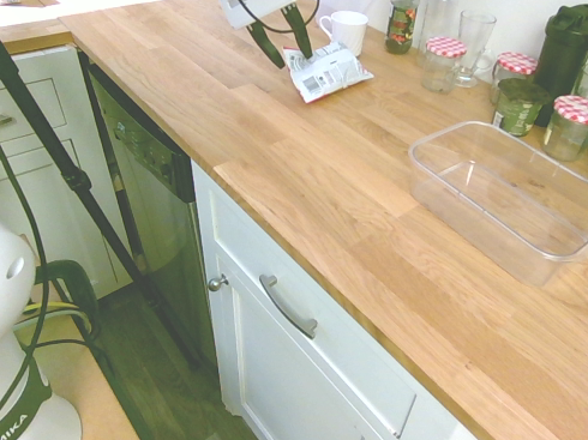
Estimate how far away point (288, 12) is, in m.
0.81
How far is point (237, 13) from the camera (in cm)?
87.7
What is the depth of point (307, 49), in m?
0.85
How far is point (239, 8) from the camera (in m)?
0.86
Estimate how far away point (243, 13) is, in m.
0.87
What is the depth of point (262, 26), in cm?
89.0
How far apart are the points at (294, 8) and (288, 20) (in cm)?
2.3
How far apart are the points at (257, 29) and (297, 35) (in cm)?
10.0
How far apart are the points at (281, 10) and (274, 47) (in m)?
0.10
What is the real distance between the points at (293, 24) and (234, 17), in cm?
14.2
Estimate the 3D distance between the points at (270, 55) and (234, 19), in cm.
9.4
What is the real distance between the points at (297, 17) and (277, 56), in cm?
11.1
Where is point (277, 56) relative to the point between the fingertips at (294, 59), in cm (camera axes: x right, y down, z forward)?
-3.5, -1.0, 2.3
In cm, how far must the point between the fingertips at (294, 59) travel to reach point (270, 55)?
5.2
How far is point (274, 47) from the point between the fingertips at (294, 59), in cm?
5.3
